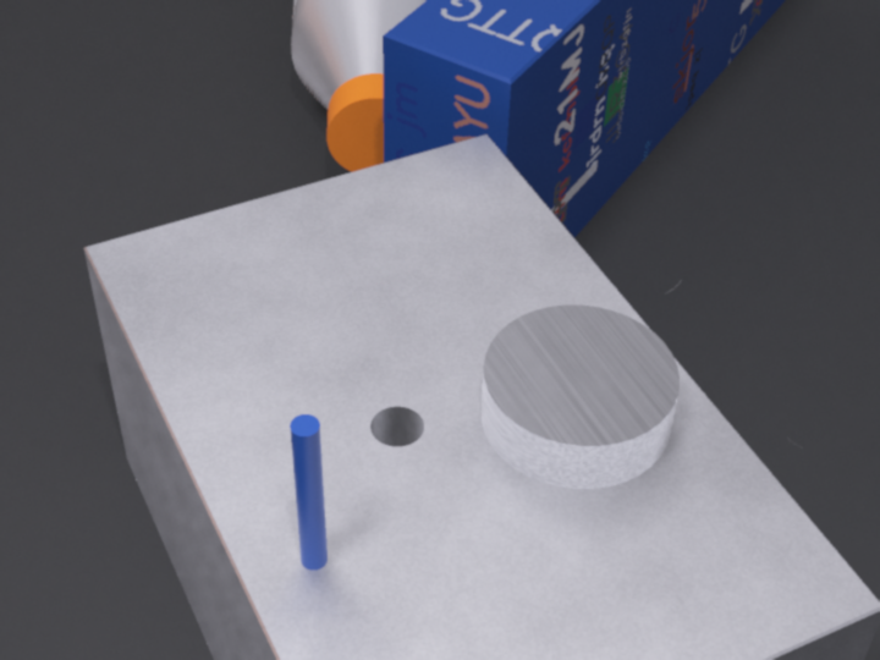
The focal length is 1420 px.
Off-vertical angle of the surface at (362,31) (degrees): 62 degrees
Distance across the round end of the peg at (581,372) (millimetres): 39 mm
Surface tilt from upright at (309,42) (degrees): 22 degrees
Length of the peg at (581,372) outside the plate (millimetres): 13 mm
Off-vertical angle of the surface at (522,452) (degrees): 0 degrees
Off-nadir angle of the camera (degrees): 46 degrees
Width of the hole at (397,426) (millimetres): 11 mm
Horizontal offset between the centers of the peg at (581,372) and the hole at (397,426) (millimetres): 37 mm
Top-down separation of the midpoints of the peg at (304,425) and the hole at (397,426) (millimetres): 36 mm
